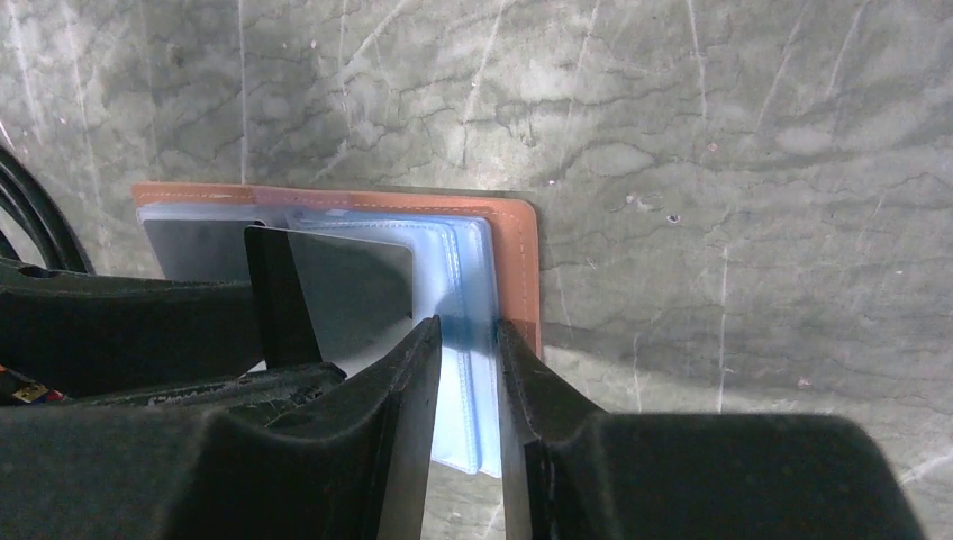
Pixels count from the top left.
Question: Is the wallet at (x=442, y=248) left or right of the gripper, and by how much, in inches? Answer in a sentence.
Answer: That's 0.3 inches left.

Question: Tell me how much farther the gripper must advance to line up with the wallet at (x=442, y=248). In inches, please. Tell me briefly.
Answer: About 0.5 inches.

